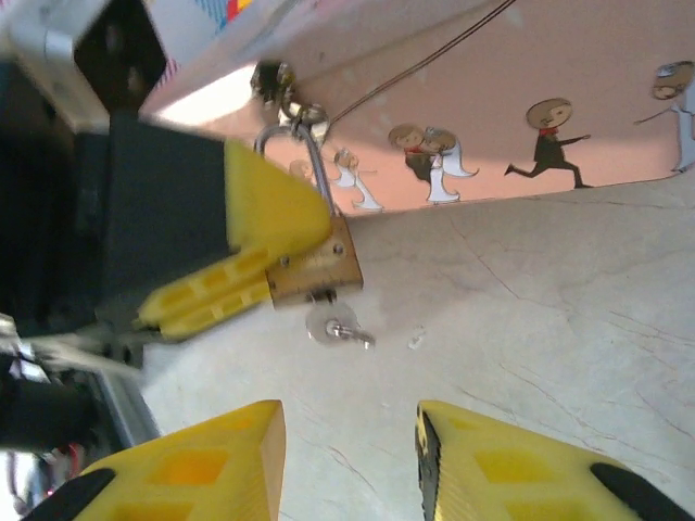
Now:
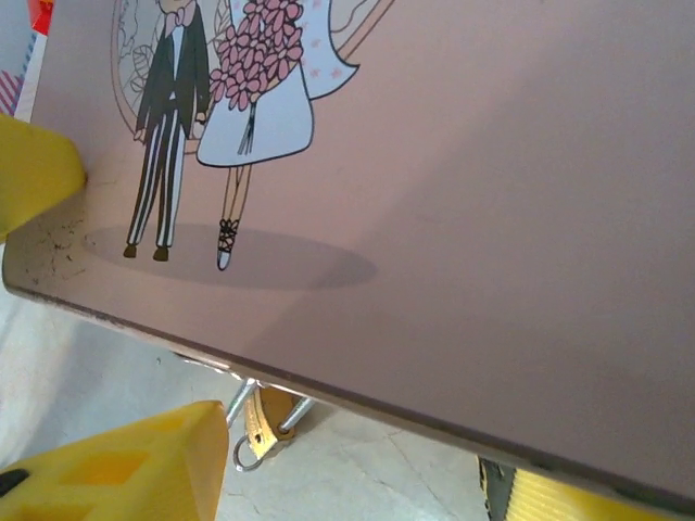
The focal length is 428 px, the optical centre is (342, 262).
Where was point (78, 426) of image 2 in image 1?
hidden
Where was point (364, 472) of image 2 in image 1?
[454, 284]
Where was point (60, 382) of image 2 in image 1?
hidden
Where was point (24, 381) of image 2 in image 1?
hidden
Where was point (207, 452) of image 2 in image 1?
on the gripper
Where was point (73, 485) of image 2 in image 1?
on the gripper
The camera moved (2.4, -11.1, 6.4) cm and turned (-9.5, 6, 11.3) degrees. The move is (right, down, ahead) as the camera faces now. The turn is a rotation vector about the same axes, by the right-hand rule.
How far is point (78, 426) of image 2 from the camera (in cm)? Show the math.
In image 1: hidden, so can't triangulate
Depth ≈ 28.0 cm
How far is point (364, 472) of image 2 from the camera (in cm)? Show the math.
In image 1: (454, 284)
Lens distortion: small
Without the rotation = (454, 284) rotated by (9.5, -6, -11.3) degrees = (403, 196)
Shift in y = 196 - 472 = -276 px
Pixels from centre = 196 - 262 = -66 px
Depth = (focal length × move down - pixels from centre × move ahead) / shift = (428 × (-11.1) - (-66) × 6.4) / (-276) = (-4750.8 - (-422.4)) / (-276) = -4328.4 / (-276) = 15.7 cm
